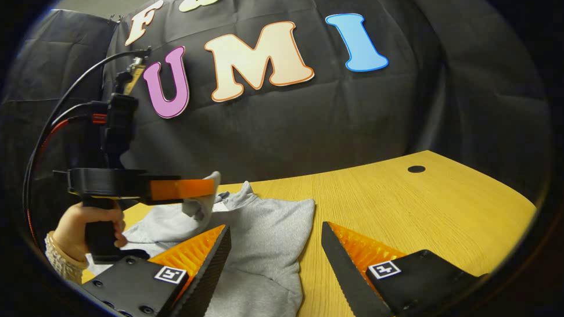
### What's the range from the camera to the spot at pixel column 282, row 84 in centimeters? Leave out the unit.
59

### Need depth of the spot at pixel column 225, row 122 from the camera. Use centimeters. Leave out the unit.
65

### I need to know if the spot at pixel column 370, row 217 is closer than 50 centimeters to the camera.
Yes

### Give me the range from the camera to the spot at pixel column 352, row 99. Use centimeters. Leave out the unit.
59

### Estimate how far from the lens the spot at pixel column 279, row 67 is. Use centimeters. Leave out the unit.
58

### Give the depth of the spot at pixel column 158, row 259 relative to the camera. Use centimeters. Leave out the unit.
8

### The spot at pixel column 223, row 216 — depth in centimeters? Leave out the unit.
39

